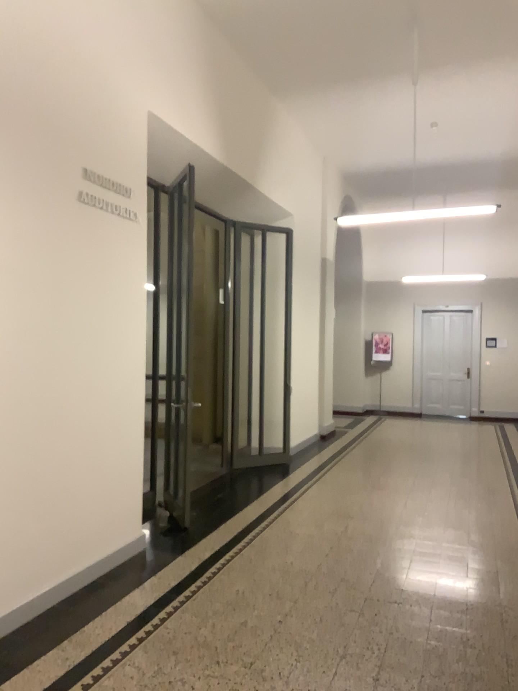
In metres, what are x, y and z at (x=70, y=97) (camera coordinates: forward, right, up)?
(3.60, -1.16, 1.49)

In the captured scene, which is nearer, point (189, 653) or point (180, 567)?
point (189, 653)

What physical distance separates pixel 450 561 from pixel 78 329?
311 cm

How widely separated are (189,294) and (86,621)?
99.4 inches

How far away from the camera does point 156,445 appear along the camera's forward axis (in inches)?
183

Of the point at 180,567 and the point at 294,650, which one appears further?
the point at 180,567

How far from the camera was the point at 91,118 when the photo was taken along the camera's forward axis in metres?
3.81

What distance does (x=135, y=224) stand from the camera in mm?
4367

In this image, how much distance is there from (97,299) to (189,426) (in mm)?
1525

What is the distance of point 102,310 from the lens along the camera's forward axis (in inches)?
156

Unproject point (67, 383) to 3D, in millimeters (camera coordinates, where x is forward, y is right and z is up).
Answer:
(3611, -1186, -282)

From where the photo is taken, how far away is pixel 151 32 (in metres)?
4.51

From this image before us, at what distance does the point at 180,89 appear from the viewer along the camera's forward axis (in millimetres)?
4969

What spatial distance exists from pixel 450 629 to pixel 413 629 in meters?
0.22

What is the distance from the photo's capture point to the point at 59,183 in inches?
138

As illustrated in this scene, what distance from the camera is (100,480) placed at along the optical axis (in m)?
3.97

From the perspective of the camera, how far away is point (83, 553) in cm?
380

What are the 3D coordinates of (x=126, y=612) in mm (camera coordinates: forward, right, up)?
(3395, -768, -1609)

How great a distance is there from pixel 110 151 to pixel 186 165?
998 millimetres

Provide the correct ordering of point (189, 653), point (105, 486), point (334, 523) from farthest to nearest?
point (334, 523) > point (105, 486) > point (189, 653)

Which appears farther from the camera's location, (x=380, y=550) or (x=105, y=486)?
(x=380, y=550)

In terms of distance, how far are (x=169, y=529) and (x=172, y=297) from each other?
1874mm

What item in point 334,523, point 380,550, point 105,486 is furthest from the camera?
point 334,523
